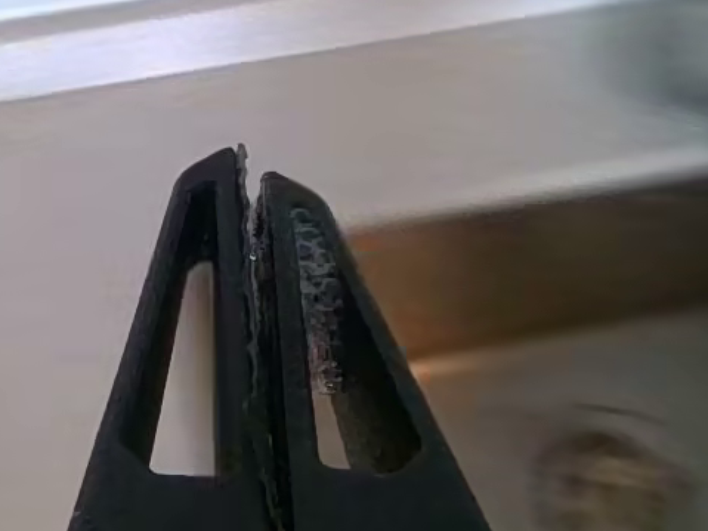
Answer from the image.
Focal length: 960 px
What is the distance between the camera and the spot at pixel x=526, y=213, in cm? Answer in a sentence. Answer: From where the picture was taken, the spot at pixel x=526, y=213 is about 49.0 cm away.
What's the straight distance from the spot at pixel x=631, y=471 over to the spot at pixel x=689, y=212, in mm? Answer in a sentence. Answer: Between the spot at pixel x=631, y=471 and the spot at pixel x=689, y=212, the distance is 181 mm.
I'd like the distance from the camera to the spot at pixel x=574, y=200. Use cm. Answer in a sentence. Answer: The depth of the spot at pixel x=574, y=200 is 49.2 cm.
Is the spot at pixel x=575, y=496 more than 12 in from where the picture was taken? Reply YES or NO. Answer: YES
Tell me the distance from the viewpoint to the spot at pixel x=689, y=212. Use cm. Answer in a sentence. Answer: The spot at pixel x=689, y=212 lies at roughly 54.3 cm from the camera.
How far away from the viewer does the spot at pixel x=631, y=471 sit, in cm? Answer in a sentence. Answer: From where the picture was taken, the spot at pixel x=631, y=471 is about 63.9 cm away.
